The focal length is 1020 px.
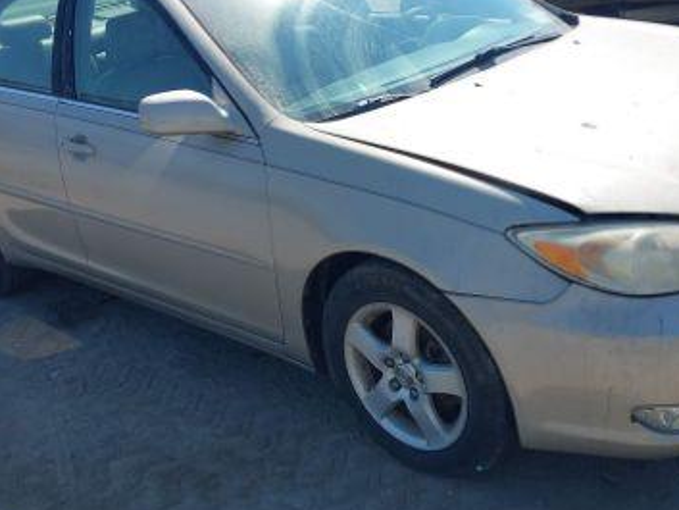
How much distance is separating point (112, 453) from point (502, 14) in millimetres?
2276

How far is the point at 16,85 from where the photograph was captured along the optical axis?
4.41 m

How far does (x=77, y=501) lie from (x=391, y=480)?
1.07 m

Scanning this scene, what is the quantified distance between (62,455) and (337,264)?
1336mm

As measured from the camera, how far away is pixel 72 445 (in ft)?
12.5

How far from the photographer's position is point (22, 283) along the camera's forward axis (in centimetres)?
519

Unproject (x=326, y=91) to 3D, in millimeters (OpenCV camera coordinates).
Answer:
(-45, -551, 3412)

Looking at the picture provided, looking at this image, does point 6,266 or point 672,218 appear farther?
point 6,266

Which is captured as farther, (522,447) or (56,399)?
(56,399)

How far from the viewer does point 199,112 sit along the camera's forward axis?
130 inches

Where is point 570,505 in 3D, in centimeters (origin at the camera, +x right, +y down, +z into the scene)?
(69, 74, 303)

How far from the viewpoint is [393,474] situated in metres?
3.30

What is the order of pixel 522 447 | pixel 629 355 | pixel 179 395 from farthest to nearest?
pixel 179 395 → pixel 522 447 → pixel 629 355

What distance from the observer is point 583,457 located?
3.23 metres

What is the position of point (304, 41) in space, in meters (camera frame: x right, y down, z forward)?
(-0.12, -0.76, 3.59)

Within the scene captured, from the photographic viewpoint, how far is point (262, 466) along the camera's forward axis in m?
3.48

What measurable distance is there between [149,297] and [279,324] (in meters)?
0.81

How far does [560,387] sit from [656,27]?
2010 mm

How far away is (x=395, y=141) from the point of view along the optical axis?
3043mm

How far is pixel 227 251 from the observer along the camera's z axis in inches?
138

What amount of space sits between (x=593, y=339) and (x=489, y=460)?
2.02 feet

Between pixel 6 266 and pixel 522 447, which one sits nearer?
pixel 522 447

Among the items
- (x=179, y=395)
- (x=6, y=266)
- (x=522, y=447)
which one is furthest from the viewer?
(x=6, y=266)
